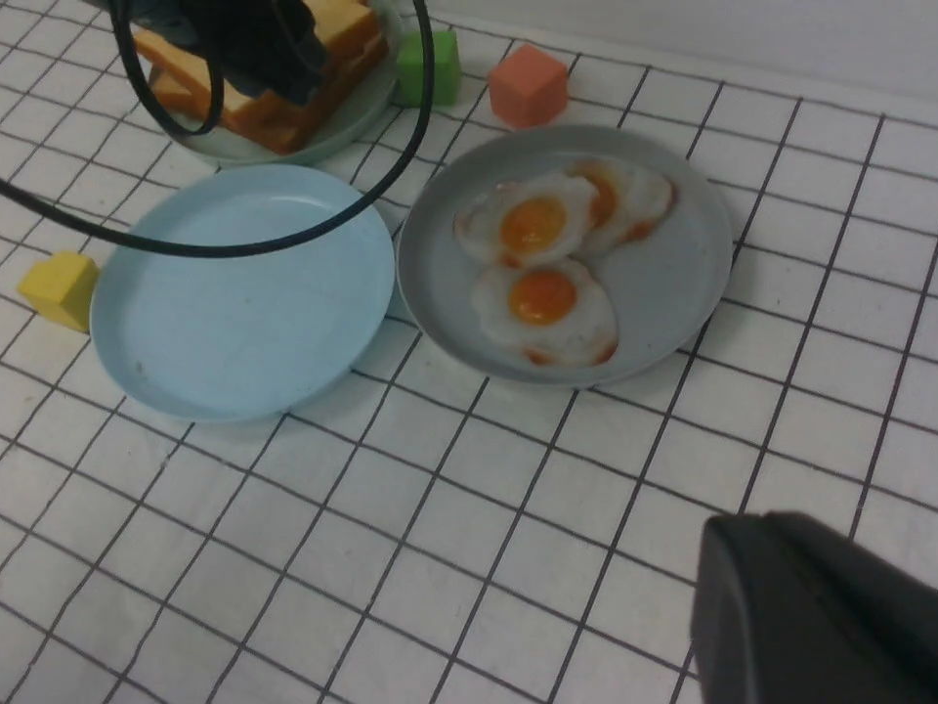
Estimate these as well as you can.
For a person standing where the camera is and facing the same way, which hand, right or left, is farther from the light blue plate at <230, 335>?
right
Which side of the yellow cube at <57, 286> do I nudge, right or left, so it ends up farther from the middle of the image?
right
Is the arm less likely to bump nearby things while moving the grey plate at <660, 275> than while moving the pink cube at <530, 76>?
no
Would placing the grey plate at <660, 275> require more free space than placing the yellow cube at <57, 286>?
yes
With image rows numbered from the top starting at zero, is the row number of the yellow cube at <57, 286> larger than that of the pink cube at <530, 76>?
yes
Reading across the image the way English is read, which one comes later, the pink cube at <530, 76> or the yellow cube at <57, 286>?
the pink cube
